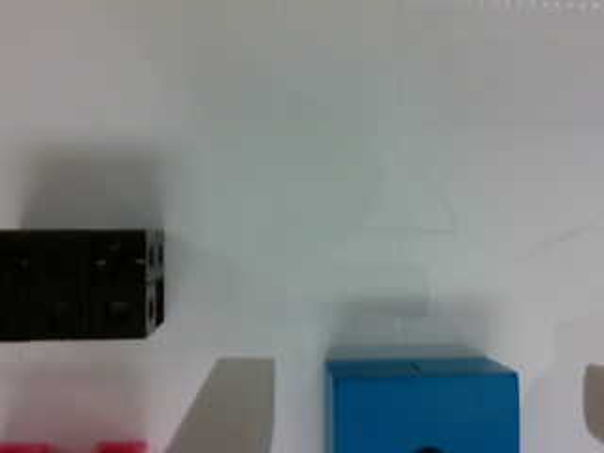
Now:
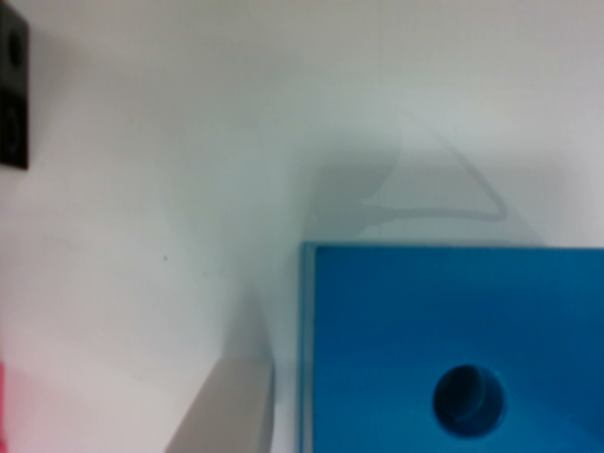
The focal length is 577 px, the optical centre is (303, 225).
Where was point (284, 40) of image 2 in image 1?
[316, 234]
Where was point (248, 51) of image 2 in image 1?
[294, 242]
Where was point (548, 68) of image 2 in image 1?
[483, 246]
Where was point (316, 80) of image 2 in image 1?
[336, 258]
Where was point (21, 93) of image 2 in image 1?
[163, 278]
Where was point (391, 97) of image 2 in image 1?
[383, 266]
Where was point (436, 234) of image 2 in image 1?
[414, 353]
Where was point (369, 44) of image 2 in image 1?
[368, 234]
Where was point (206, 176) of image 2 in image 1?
[269, 319]
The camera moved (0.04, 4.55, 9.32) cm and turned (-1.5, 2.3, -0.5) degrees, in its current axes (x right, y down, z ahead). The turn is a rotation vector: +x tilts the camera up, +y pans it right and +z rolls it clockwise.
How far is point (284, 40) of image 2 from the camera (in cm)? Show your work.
In image 1: (316, 234)
Lens distortion: small
With the camera's turn undone = (316, 234) rotated by (1.5, -2.3, 0.5) degrees = (293, 219)
Shift in y = 219 - 40 = 179 px
Pixels from centre = 219 - 225 = -6 px
Depth = (focal length × move down - pixels from centre × move ahead) / shift = (577 × 4.55 - (-6) × 9.32) / 179 = (2625.35 - (-55.92)) / 179 = 2681.27 / 179 = 15.0 cm
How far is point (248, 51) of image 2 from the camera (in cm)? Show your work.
In image 1: (294, 242)
Lens distortion: small
With the camera's turn undone = (294, 242) rotated by (1.5, -2.3, 0.5) degrees = (271, 227)
Shift in y = 227 - 51 = 176 px
Pixels from centre = 227 - 225 = 2 px
Depth = (focal length × move down - pixels from centre × move ahead) / shift = (577 × 4.55 - 2 × 9.32) / 176 = (2625.35 - 18.64) / 176 = 2606.71 / 176 = 14.8 cm
